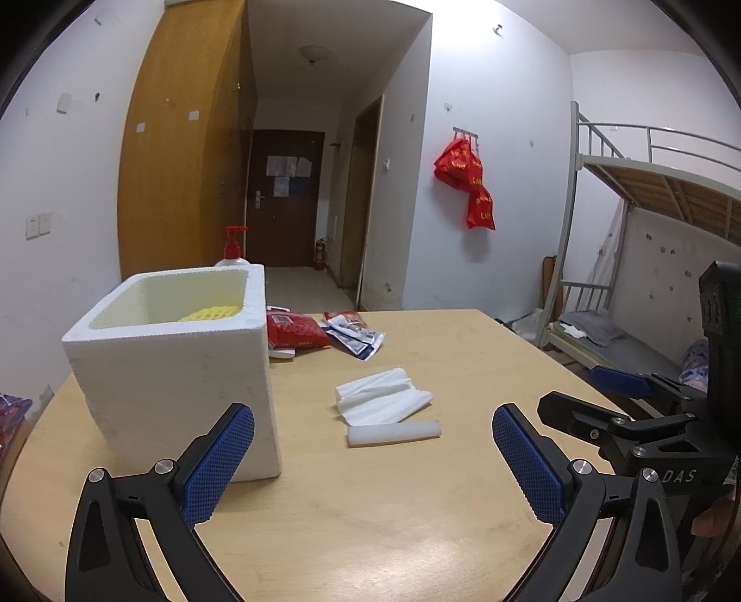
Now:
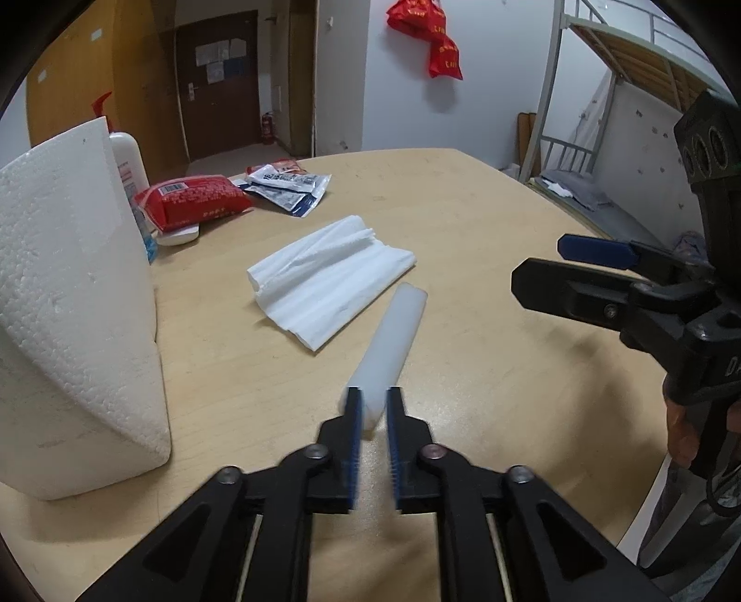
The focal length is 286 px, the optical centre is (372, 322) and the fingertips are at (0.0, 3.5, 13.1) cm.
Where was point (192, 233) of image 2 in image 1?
[290, 354]
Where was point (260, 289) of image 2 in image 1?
[341, 399]
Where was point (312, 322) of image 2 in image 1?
[367, 425]
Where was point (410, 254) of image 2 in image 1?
[430, 394]
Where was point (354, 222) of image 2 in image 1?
[399, 372]
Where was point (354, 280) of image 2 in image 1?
[394, 406]
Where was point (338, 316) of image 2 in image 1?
[382, 425]
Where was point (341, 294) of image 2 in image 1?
[385, 413]
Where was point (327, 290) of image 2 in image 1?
[377, 409]
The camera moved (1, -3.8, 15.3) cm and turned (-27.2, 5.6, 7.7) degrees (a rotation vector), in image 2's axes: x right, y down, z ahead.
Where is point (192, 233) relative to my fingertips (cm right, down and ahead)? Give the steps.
In image 1: (290, 354)
Lens distortion: too large to triangulate
Depth ≈ 23.6 cm
Right of the camera ≈ -18.0 cm
Down from the camera ≈ -9.0 cm
From the fingertips = (right, down, depth) − fingertips = (-18.0, -9.0, 23.6) − (0.0, 3.5, 13.1) = (-18.0, -12.5, 10.5) cm
Between the fingers? no
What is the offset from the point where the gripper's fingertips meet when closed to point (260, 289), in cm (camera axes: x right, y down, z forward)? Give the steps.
In image 1: (341, 399)
Lens distortion: too large to triangulate
Depth ≈ 17.5 cm
Right of the camera ≈ -7.3 cm
Down from the camera ≈ -2.2 cm
From the fingertips = (right, down, depth) − fingertips = (-7.3, -2.2, 17.5) − (0.0, 3.5, 13.1) = (-7.3, -5.7, 4.4) cm
Between the fingers? no
